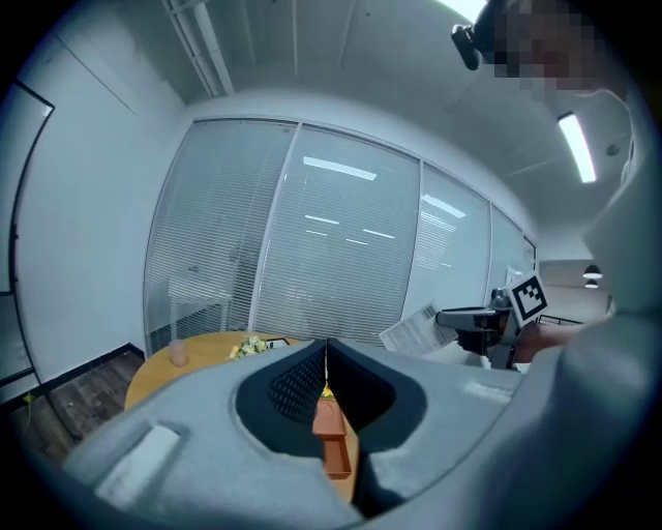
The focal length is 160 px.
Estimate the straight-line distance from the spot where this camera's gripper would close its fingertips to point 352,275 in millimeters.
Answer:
1023

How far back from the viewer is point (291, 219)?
1.07 metres

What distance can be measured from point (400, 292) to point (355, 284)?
389 mm

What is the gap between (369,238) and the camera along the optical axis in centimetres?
114.1

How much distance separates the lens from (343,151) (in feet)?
3.70

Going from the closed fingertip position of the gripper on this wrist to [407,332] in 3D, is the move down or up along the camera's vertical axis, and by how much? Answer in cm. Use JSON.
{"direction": "down", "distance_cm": 7.0}

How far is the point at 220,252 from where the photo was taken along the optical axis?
1.01 meters

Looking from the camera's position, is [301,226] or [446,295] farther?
[446,295]

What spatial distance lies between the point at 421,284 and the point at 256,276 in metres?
1.29

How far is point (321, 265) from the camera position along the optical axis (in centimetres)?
109.5

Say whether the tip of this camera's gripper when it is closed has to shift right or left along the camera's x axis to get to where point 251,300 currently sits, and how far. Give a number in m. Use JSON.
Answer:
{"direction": "left", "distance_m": 0.562}

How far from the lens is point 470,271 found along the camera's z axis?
128.7 centimetres

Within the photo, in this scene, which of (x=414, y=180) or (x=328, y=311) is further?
(x=414, y=180)

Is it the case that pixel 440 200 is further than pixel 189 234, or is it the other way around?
pixel 440 200

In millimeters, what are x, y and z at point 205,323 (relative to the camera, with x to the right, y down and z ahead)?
(-977, 469, 983)

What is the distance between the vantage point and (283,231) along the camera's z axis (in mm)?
1064

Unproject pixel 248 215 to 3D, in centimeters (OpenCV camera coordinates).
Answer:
(-59.4, -34.7, 103.4)

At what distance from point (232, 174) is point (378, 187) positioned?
46.03 inches

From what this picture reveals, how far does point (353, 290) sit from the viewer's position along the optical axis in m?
1.12

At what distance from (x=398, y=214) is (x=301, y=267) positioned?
87.1 centimetres

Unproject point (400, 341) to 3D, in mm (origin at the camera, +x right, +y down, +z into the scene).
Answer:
(125, 138, 248)

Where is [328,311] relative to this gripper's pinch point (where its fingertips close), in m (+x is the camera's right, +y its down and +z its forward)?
(-0.023, 0.291, 0.988)

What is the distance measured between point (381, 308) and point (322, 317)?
0.46 m

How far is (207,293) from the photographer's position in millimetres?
989

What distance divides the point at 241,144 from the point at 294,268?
3.781 ft
